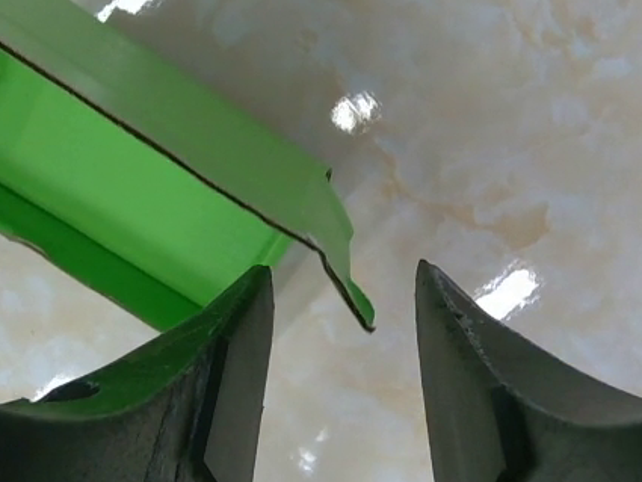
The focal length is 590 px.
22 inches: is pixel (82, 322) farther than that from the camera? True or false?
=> False
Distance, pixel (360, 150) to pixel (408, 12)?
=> 54 millimetres
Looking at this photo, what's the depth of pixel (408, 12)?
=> 211 millimetres
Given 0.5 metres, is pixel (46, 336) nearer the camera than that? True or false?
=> True
